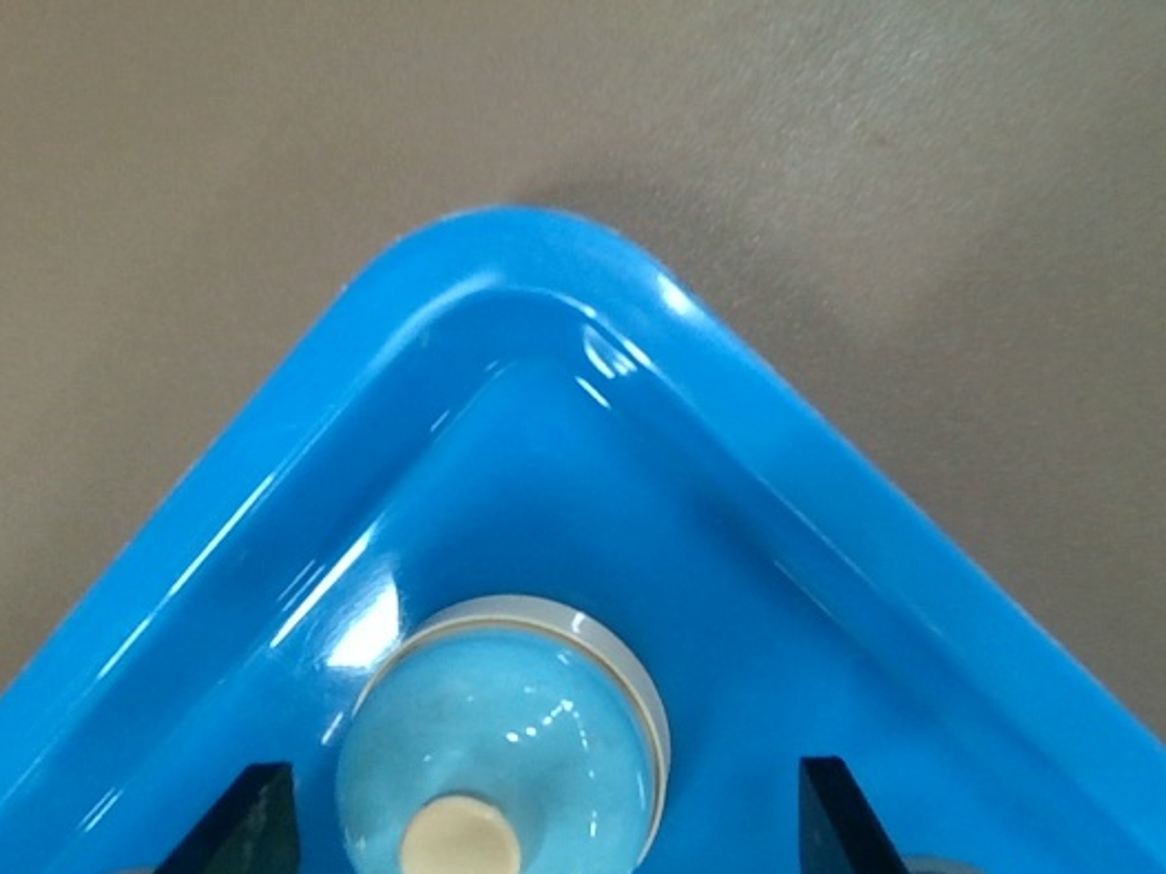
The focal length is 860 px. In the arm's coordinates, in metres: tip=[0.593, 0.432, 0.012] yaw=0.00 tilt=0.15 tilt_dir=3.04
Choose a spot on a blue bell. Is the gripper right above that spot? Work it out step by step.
Blue bell: pixel (501, 777)
Going straight down, the gripper lands at: (545, 775)
Offset right in the picture ≈ -0.003 m
Offset up in the picture ≈ 0.010 m
Picture right, in the arm's axes = (cos(yaw), sin(yaw)) = (cos(0.00), sin(0.00)) = (1.000, 0.000)
Picture up, in the arm's axes = (-sin(yaw), cos(yaw)) = (0.000, 1.000)
Move = offset right × picture right + offset up × picture up = -0.003 × (1.000, 0.000) + 0.010 × (0.000, 1.000) = (-0.003, 0.010) m
Goal = tip + move = (0.593, 0.432) + (-0.003, 0.010) = (0.590, 0.442) m
Length of the move = √((-0.003)² + 0.010²) = 0.010 m
Lined up (within 0.02 m)? 0.010 < 0.02, so yes
